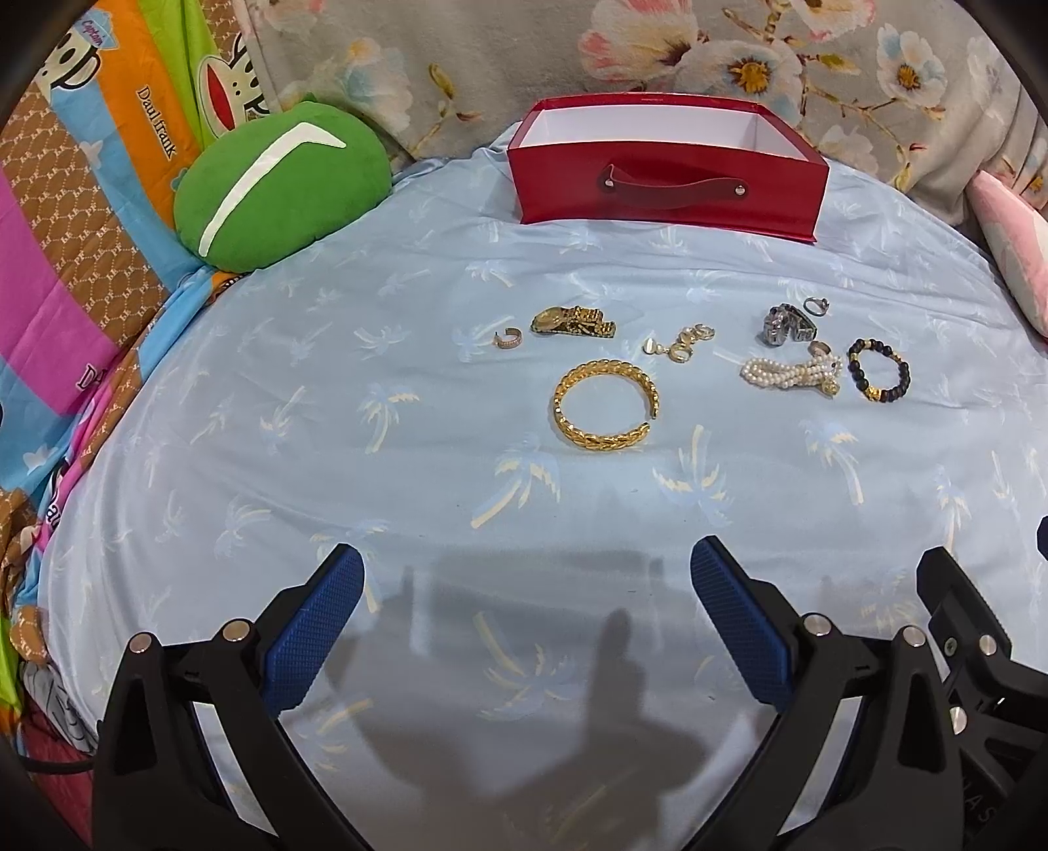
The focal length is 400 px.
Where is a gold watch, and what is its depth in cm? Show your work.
Position in the image: (572, 321)
Opposite edges: (533, 318), (615, 323)
Size in pixels = √((615 - 533)² + (323 - 318)²) = 82 px
Real size ≈ 5.4 cm
Distance = focal length · real size / size in pixels = 400 · 5.4 / 82 = 26.3 cm
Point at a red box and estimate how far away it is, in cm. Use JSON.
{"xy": [669, 177], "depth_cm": 31.1}
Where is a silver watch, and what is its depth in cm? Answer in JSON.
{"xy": [783, 325], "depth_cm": 22.5}
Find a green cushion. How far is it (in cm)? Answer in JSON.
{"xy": [282, 187], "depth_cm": 42.9}
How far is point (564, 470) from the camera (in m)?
0.194
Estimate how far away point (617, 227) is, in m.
0.345
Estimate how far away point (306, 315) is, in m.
0.340
